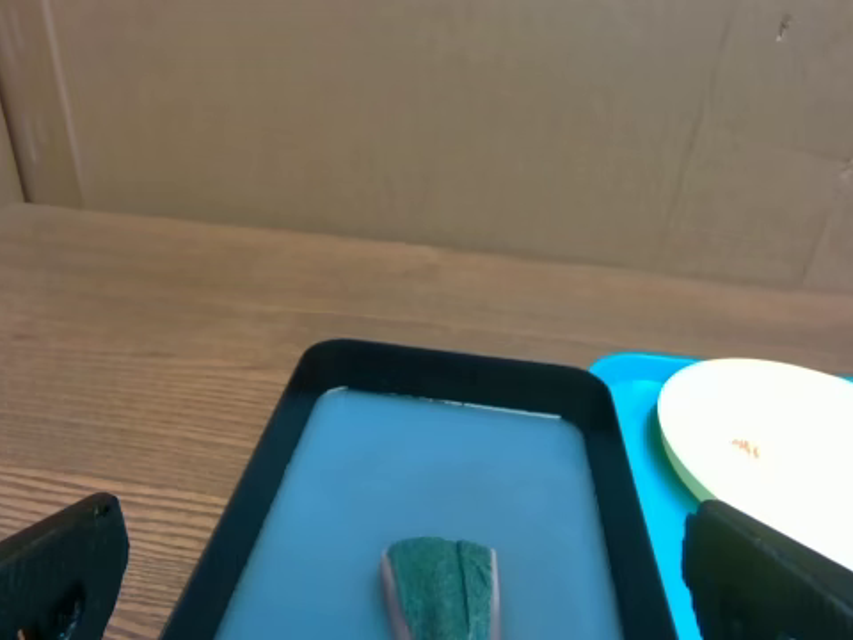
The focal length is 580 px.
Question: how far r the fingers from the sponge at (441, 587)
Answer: Around 0.16 metres

